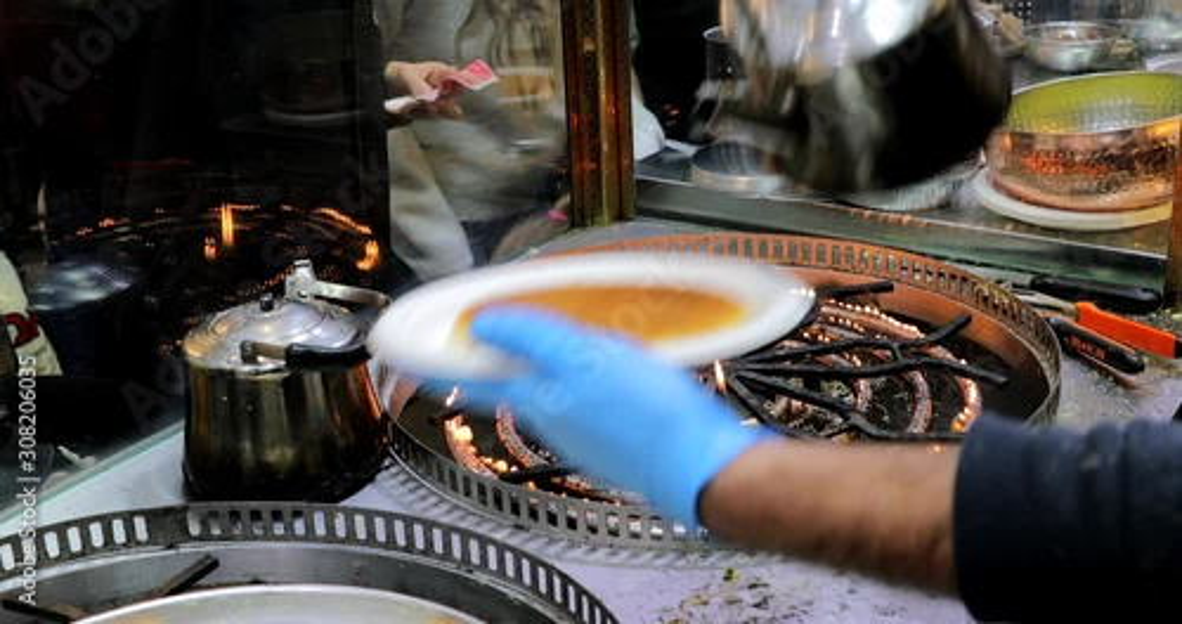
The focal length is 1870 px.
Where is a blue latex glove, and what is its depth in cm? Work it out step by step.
Location: (608, 407)
Edges: (471, 329), (724, 464)
Size in pixels = √((724 − 471)² + (464 − 329)²) = 287 px
True size ≈ 13.6 cm
Distance = focal length × true size ÷ size in pixels = 1870 × 13.6 ÷ 287 = 88.6 cm
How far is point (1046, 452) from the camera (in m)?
0.76
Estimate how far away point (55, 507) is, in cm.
111.3
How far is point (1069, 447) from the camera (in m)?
0.76
